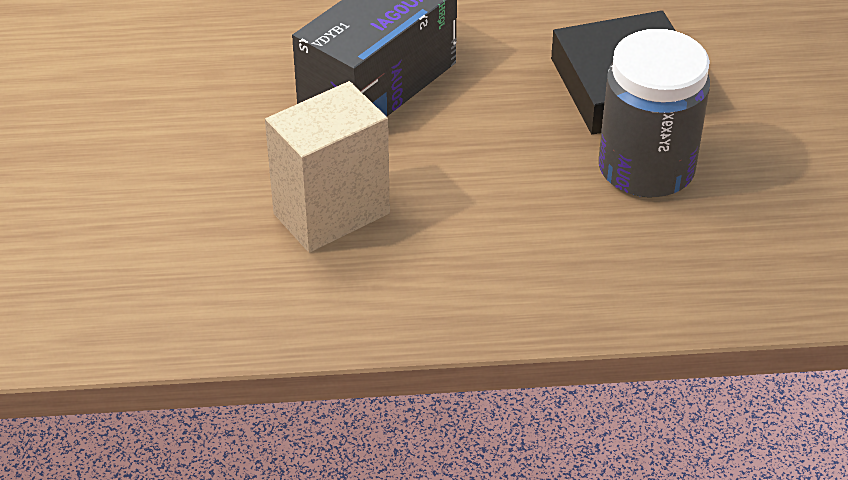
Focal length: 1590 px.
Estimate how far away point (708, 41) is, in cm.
129.3
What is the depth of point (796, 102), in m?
1.240
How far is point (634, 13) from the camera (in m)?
1.319
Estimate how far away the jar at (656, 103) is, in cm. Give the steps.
True size ≈ 12.1 cm
Edges: (646, 196), (664, 29)
Size in pixels = sqrt((664 - 646)^2 + (196 - 29)^2) = 168 px
Depth = focal length * true size / size in pixels = 1590 * 12.1 / 168 = 114.5 cm
